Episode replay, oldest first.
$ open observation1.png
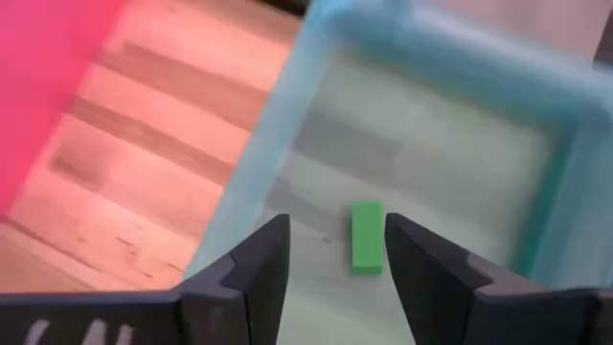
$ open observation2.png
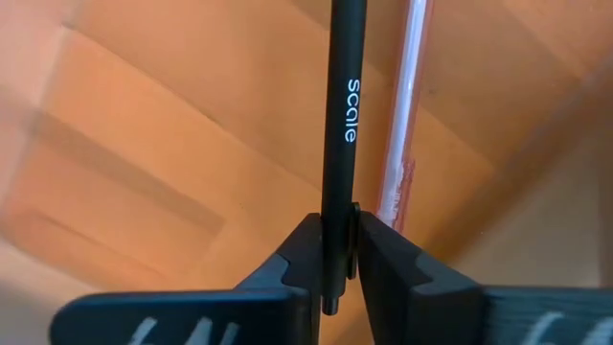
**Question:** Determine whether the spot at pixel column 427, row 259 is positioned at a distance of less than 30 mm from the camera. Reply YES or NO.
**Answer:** NO.

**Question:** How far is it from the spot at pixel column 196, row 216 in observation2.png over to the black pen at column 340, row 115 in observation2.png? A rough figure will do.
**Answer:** ~85 mm.

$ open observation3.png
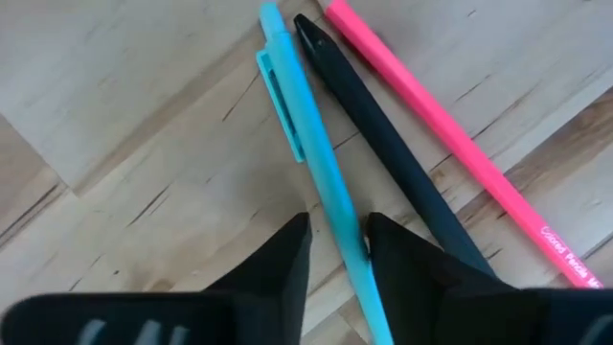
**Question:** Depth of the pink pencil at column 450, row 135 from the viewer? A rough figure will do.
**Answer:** ~91 mm.

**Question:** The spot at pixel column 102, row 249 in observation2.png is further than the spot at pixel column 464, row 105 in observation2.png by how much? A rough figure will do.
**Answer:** ~23 mm.

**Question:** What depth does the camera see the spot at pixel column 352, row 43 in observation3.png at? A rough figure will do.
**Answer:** ~91 mm.

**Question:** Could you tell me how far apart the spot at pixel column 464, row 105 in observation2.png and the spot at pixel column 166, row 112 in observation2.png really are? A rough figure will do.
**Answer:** ~117 mm.

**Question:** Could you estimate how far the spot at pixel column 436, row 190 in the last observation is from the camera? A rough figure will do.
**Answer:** ~95 mm.

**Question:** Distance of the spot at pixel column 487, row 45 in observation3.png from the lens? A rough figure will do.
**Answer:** ~91 mm.

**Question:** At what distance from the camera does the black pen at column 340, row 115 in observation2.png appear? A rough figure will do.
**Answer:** ~91 mm.

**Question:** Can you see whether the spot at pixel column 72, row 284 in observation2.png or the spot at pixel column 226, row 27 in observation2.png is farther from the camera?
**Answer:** The spot at pixel column 72, row 284 in observation2.png.

